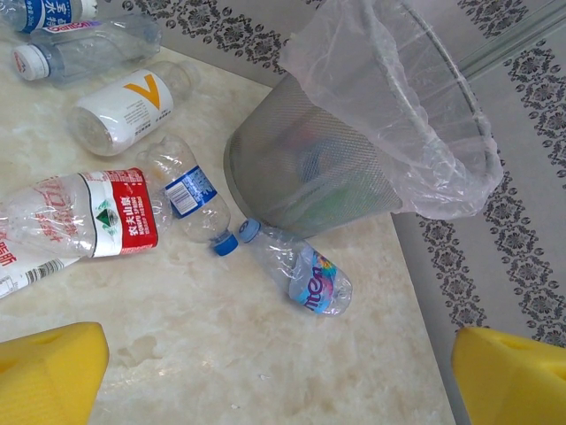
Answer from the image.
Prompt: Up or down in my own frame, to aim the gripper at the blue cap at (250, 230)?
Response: You'd move down.

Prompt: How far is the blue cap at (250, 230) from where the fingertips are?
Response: Something like 363 mm.

